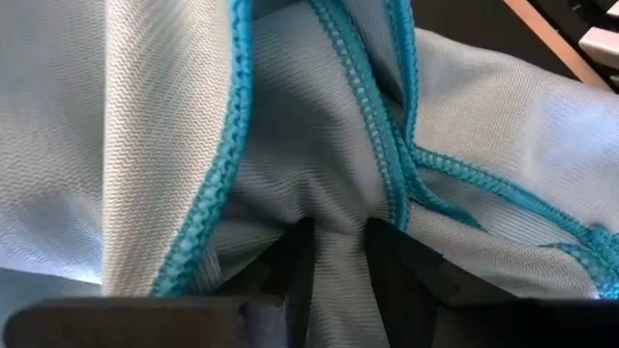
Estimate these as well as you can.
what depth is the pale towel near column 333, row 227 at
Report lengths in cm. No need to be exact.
11cm from the camera.
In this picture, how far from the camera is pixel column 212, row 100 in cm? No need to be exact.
Estimated at 8cm.
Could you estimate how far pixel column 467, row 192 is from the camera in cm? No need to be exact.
Close to 11cm.
